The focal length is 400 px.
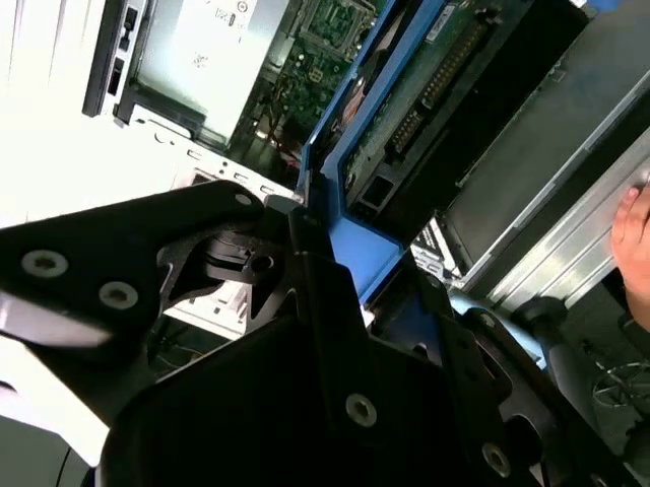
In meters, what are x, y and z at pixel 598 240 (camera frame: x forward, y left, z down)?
(0.530, -0.367, -0.001)

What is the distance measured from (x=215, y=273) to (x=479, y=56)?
0.300 feet

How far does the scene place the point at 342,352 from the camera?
0.07 m

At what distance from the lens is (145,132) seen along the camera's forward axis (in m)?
0.29

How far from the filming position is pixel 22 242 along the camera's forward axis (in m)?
0.07

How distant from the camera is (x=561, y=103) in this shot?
0.37 m

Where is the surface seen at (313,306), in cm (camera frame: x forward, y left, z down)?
(8.3, 0.2, 1.3)

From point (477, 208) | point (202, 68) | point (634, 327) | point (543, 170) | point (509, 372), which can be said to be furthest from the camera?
point (634, 327)

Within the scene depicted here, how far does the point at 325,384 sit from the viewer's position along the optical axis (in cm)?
6.7

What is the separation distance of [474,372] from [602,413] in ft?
7.30

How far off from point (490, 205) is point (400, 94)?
29.5cm

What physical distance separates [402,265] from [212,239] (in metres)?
0.06

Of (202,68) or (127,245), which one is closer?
(127,245)

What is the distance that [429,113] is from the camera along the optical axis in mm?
117

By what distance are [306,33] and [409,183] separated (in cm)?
31.7

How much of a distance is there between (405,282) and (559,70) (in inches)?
15.32

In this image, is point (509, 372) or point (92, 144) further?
point (92, 144)

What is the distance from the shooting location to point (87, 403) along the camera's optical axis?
6.1 centimetres

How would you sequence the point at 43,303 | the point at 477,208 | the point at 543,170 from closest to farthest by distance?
1. the point at 43,303
2. the point at 543,170
3. the point at 477,208

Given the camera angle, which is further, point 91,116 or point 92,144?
point 92,144

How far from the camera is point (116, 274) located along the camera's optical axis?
7.0 cm

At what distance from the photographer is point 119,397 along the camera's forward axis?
0.06m

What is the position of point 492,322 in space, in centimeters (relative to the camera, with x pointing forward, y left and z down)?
(12.3, -5.2, 2.5)
